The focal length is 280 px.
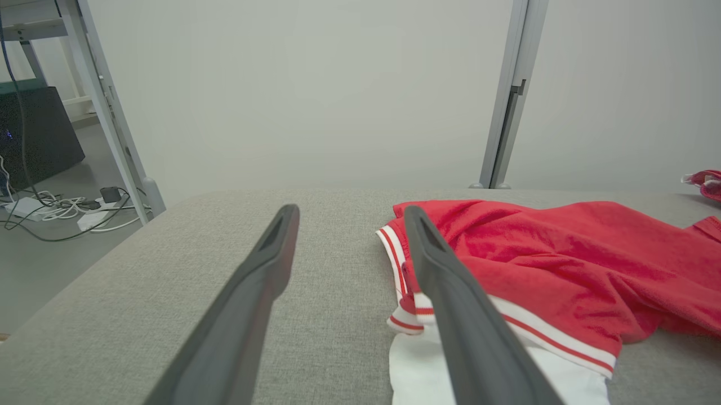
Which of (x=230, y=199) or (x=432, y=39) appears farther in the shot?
(x=432, y=39)

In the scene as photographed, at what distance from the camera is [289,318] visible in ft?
0.757

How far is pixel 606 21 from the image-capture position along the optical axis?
0.548 m

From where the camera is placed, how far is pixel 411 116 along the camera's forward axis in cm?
68.6

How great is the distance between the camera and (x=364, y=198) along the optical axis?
1.414 ft

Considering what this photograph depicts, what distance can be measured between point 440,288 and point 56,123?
2180 mm

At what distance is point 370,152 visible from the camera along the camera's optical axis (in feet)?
2.429

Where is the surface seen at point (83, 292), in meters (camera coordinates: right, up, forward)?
(-0.289, -0.101, 0.277)

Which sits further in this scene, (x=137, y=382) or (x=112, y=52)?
(x=112, y=52)

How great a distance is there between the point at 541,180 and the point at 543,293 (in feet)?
2.123

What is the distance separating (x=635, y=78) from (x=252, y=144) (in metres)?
0.939

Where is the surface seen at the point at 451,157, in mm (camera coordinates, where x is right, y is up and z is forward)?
(239, 100, 725)

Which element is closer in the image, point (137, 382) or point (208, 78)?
point (137, 382)

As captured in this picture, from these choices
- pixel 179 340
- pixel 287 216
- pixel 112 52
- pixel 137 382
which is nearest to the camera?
pixel 287 216

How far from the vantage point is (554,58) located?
1.948ft

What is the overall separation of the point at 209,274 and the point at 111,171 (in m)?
1.760

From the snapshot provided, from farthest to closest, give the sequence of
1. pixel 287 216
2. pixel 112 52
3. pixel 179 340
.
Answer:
1. pixel 112 52
2. pixel 179 340
3. pixel 287 216

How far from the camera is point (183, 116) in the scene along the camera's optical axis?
29.45 inches

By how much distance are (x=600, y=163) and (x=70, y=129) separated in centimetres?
244.2

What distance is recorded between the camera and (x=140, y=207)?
0.988 m

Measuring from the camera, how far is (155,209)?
2.998 feet

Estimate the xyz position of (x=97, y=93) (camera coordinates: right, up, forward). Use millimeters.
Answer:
(-725, 283, 736)

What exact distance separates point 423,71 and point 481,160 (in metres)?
0.272
